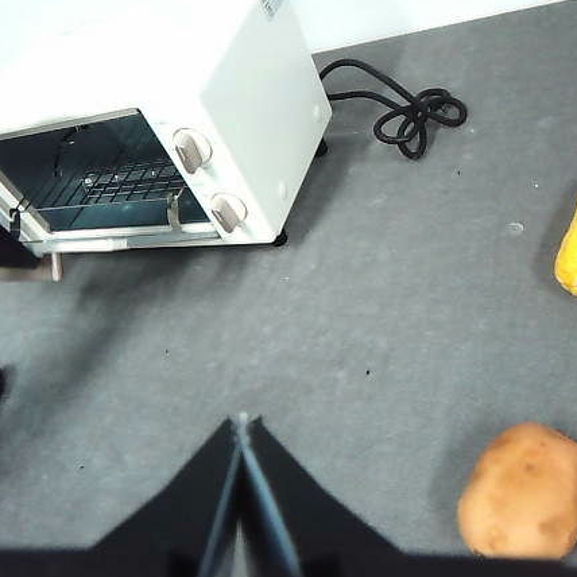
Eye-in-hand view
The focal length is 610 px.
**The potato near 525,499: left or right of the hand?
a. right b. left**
a

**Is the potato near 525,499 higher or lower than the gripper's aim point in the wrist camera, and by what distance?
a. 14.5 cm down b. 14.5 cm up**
a

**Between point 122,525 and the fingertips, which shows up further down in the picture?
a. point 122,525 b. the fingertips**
a

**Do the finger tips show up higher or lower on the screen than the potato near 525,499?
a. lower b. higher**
b

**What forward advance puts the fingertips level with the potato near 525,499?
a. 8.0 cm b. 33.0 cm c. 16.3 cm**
c

